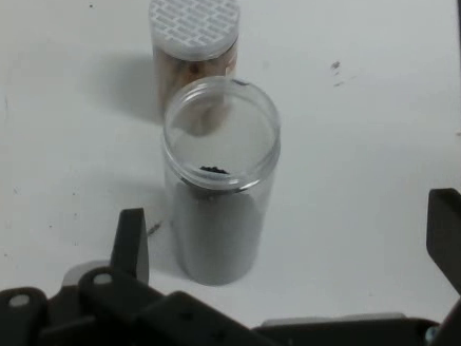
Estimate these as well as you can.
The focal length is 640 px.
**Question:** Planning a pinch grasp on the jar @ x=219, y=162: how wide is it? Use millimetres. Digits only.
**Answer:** 59

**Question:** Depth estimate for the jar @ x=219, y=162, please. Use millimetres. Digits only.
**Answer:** 320

